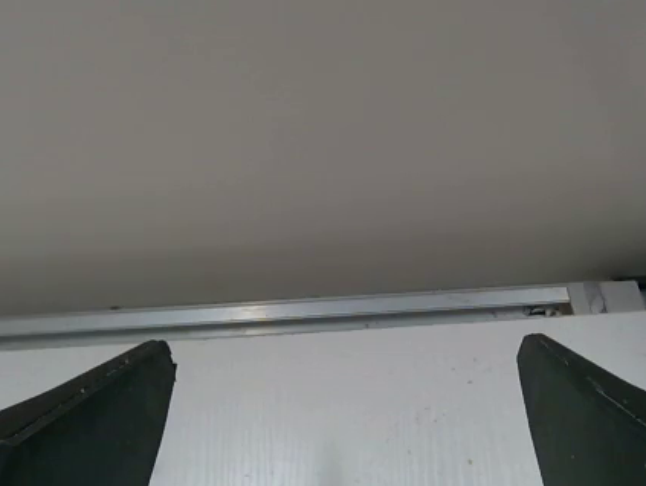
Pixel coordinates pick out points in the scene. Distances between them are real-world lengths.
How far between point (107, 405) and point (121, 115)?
0.184 meters

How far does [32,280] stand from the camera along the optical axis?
1.182ft

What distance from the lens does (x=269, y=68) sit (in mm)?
253

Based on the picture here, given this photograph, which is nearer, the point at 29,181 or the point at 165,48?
the point at 165,48

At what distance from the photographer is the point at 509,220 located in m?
0.337

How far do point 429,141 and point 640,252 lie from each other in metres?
0.178

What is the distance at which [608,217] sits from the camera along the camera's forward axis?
33.6cm

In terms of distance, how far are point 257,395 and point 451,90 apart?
0.169 metres

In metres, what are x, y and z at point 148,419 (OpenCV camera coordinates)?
(-0.038, 0.039, 0.133)

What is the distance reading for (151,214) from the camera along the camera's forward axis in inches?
12.67

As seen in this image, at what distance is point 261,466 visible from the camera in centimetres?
27.1

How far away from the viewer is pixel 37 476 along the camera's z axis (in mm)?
90

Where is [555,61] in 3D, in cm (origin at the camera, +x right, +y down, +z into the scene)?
(9.9, -7.7, 25.4)

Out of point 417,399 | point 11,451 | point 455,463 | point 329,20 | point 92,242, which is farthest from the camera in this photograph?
point 92,242

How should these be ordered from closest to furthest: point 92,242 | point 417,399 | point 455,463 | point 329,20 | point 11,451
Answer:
point 11,451 → point 329,20 → point 455,463 → point 417,399 → point 92,242

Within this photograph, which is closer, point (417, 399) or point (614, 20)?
point (614, 20)

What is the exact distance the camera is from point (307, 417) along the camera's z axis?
0.284 metres

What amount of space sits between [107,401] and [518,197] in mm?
260

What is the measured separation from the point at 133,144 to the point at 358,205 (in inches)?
4.52

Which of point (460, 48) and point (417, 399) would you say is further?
point (417, 399)

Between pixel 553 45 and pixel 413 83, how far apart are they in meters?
0.060

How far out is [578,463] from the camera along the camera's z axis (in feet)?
0.344

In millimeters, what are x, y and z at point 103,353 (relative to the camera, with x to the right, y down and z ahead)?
(-110, 56, 309)
